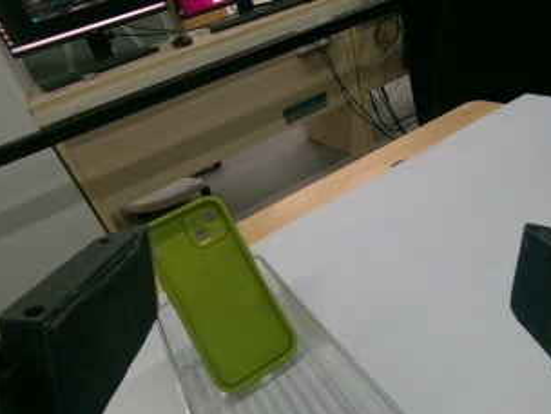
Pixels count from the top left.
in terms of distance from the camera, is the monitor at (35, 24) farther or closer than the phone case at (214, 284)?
farther
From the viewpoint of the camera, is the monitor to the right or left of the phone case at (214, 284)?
left
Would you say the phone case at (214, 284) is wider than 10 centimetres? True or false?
false
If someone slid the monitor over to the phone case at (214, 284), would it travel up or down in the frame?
down
